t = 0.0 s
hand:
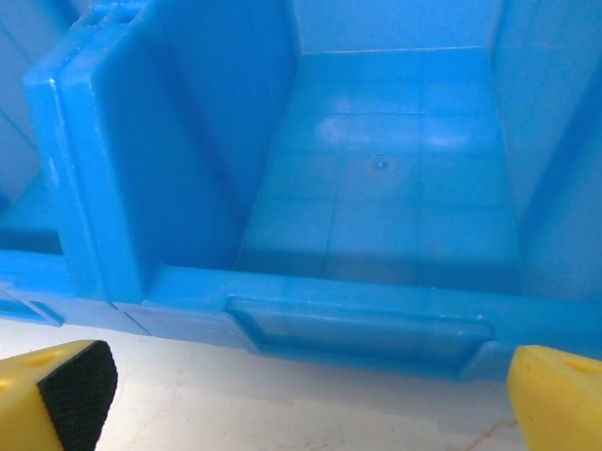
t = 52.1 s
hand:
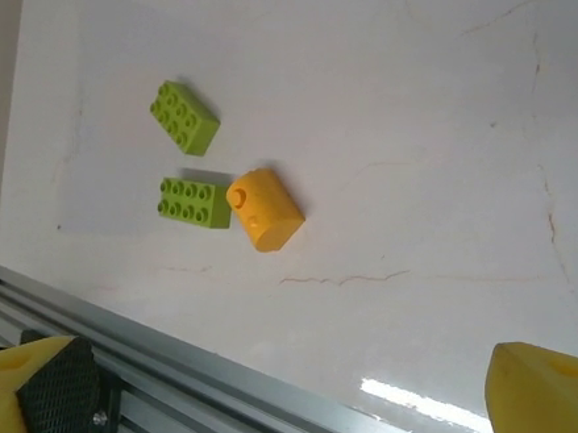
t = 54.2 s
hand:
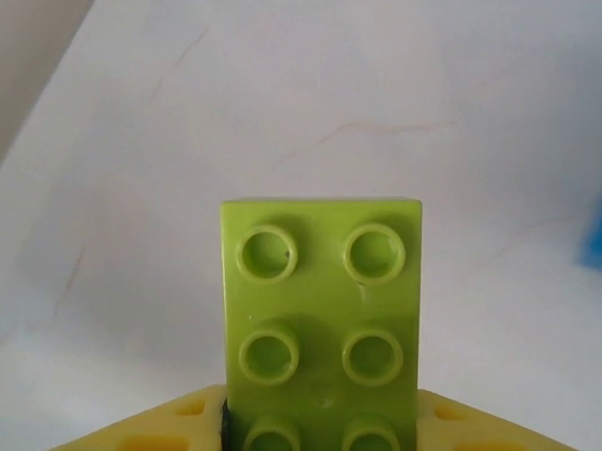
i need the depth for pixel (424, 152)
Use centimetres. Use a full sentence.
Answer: The image puts pixel (424, 152) at a depth of 33.8 cm.
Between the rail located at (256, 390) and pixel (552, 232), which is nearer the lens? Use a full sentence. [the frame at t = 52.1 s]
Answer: In the depth comparison of pixel (552, 232) and the rail located at (256, 390), the closer one is pixel (552, 232).
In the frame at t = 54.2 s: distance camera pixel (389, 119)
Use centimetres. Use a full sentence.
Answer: Looking through the camera, pixel (389, 119) is about 36.1 cm away.
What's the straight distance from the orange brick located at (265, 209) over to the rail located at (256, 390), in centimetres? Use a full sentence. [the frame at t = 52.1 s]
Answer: The orange brick located at (265, 209) and the rail located at (256, 390) sit about 13.2 cm from each other.
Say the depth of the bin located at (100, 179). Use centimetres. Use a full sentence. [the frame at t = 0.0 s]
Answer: The camera depth at the bin located at (100, 179) is 11.2 cm.
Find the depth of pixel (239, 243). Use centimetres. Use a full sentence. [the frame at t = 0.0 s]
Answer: The image puts pixel (239, 243) at a depth of 19.5 cm.
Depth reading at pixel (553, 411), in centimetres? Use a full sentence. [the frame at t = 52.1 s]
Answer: The distance from the camera to pixel (553, 411) is 7.4 cm.
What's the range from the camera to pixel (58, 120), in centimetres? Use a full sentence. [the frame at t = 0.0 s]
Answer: Measured from the camera, pixel (58, 120) is 10.6 cm away.
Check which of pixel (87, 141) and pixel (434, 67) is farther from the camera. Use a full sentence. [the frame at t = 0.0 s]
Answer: Of pixel (87, 141) and pixel (434, 67), the one farther from the camera is pixel (434, 67).
